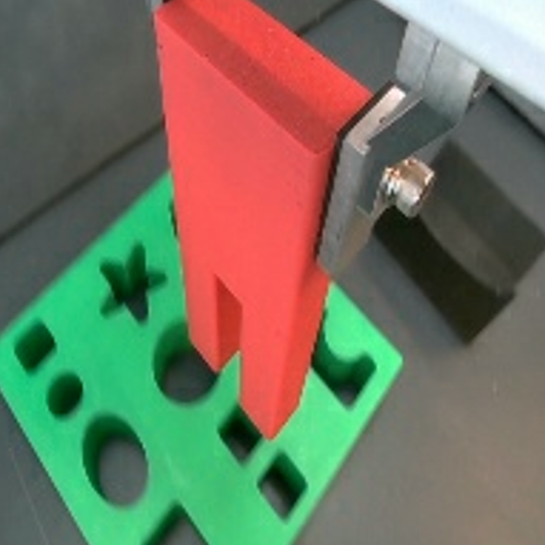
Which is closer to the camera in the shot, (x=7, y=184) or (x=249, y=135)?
(x=249, y=135)

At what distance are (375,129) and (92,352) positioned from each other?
0.28m

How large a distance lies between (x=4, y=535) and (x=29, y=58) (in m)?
0.31

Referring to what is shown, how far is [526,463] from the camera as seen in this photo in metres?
0.39

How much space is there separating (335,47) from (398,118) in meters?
0.49

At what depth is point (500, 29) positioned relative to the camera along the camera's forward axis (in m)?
0.07

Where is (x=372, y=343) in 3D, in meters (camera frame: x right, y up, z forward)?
(0.077, -0.042, 0.361)

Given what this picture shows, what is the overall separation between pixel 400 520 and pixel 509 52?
346 mm

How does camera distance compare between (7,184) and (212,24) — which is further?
(7,184)

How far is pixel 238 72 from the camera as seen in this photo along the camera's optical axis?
0.12 meters

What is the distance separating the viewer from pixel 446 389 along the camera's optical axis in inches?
16.09

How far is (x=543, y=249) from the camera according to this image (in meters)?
0.44

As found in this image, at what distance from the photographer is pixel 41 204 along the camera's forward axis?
1.377ft

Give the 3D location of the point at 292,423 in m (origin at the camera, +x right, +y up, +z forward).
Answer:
(0.014, -0.082, 0.330)

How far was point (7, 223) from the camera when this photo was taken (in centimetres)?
40.5

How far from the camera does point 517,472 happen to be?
0.39 m

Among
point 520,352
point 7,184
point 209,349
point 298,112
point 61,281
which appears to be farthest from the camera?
point 520,352

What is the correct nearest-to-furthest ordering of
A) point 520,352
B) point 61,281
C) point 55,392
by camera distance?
point 55,392 → point 61,281 → point 520,352

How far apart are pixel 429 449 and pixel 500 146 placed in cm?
28.7

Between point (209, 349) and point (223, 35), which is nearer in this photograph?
point (223, 35)

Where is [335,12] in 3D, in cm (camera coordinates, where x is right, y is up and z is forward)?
(8.1, 25.4, 58.4)

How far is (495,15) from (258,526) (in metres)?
0.28

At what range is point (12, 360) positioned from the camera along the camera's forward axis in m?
0.32
